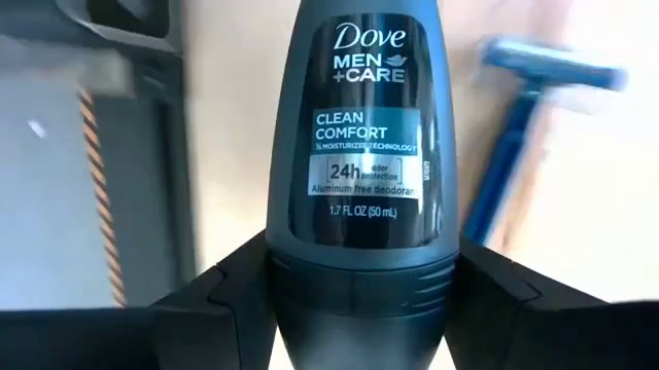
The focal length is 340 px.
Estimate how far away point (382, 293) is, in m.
0.07
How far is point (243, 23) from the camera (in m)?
0.13
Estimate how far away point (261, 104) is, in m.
0.13
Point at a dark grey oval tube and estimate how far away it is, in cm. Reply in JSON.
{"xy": [362, 226], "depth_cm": 6.6}
